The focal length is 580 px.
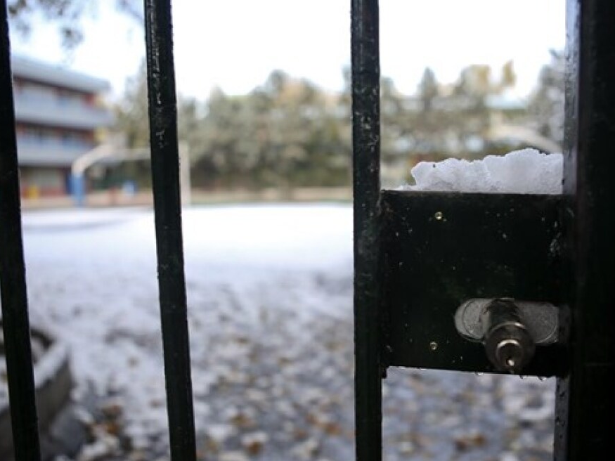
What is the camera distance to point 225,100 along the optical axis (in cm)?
3680

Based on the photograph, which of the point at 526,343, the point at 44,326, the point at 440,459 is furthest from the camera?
the point at 44,326

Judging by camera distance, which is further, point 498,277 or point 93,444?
point 93,444

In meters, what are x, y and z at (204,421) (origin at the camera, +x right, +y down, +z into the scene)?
(-0.64, 1.19, 3.67)

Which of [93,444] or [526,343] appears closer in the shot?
[526,343]

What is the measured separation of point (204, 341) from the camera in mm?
5553

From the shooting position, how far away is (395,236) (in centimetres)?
68

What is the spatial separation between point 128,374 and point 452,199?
4.31 meters

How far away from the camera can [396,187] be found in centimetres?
69

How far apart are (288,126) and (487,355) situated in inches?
1351

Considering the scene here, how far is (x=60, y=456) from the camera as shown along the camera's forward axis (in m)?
3.02

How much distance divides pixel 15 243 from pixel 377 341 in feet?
1.68

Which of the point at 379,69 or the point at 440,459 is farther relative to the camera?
the point at 440,459

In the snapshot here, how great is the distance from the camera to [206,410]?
385 centimetres

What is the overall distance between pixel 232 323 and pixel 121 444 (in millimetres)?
3026

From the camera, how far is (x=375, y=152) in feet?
2.20

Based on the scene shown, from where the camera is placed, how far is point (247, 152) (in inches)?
1406

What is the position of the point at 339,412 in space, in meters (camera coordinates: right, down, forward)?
(0.21, 1.19, 3.82)

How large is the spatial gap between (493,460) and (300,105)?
1283 inches

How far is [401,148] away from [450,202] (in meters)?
24.6

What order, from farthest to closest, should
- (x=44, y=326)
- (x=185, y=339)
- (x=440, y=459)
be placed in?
(x=44, y=326)
(x=440, y=459)
(x=185, y=339)

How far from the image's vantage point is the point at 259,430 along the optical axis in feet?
11.7

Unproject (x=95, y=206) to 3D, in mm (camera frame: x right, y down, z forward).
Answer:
(-11786, -1354, 33186)
